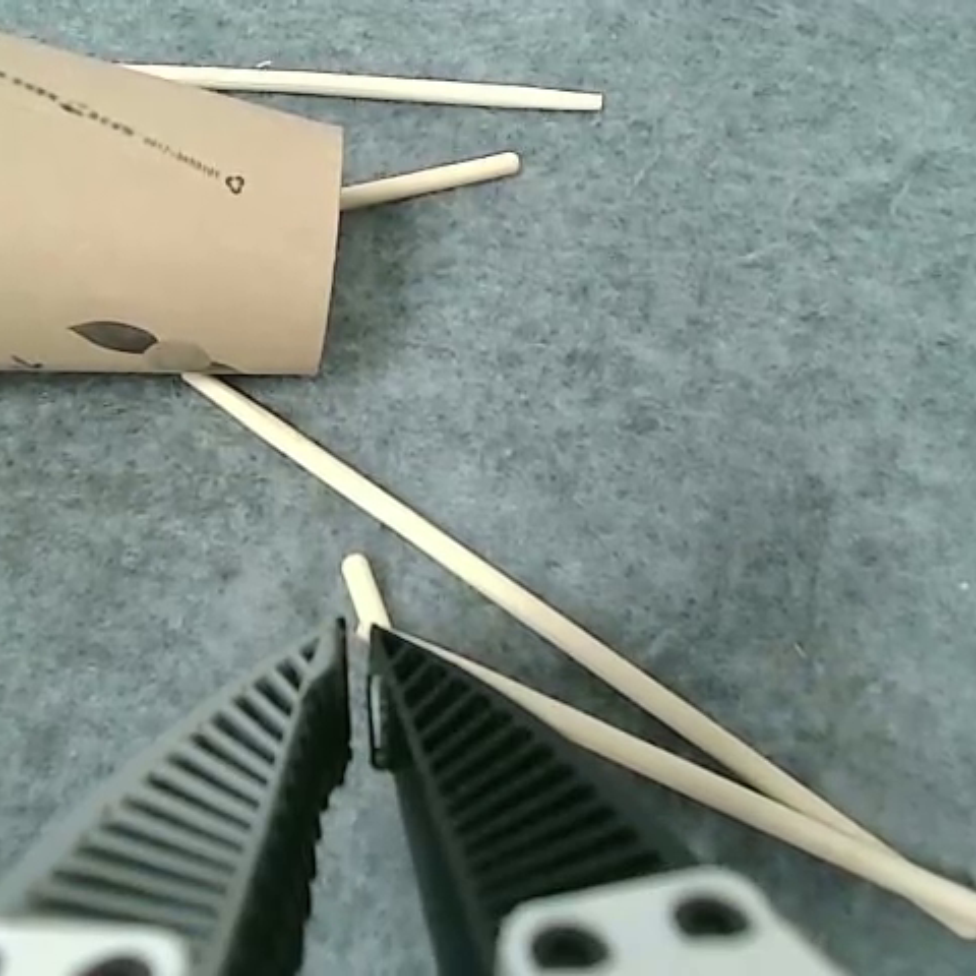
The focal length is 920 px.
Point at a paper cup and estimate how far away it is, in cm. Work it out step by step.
Position in the image: (35, 208)
Endpoints: (63, 368), (87, 60)
Size in the image = sqrt((87 - 63)^2 + (368 - 60)^2) = 309 px
True size ≈ 4.8 cm
Depth = focal length * true size / size in the image = 920 * 4.8 / 309 = 14.3 cm
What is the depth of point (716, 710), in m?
0.16
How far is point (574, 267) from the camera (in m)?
0.19
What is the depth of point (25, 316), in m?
0.15
